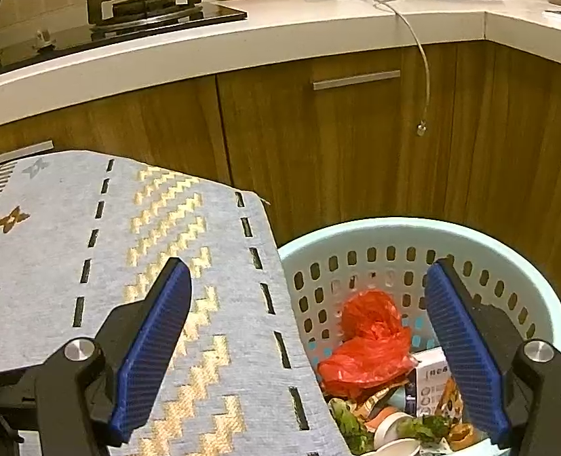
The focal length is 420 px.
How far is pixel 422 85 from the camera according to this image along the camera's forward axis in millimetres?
614

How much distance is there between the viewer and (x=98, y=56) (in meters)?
0.441

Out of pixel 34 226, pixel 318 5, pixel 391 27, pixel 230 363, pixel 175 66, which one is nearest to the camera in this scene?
pixel 230 363

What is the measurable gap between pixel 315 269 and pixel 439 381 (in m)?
0.188

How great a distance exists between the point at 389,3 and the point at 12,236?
25.49 inches

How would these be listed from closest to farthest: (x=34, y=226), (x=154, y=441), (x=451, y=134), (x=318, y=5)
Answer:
(x=154, y=441)
(x=34, y=226)
(x=318, y=5)
(x=451, y=134)

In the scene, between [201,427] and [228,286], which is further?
[228,286]

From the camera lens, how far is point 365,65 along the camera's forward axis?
1.851ft

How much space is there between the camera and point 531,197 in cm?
61.7

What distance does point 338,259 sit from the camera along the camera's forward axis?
0.423 metres

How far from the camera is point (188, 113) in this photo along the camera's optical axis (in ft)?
1.728

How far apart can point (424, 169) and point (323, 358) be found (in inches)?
16.33

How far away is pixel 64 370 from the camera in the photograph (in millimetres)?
72

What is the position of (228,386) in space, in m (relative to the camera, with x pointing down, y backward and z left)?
(0.084, -0.208, 0.028)

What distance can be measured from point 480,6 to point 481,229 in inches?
17.06

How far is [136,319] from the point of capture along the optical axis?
0.090m

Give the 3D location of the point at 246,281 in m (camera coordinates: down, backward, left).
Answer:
(0.036, -0.275, 0.022)

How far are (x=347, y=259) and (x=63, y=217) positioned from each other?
28.1 cm

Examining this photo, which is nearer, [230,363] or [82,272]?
[230,363]

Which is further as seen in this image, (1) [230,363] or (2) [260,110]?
(2) [260,110]

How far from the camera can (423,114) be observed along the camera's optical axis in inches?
25.51

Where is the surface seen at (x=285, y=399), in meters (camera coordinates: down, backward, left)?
(0.093, -0.213, -0.001)

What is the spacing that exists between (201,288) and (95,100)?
1.112 ft
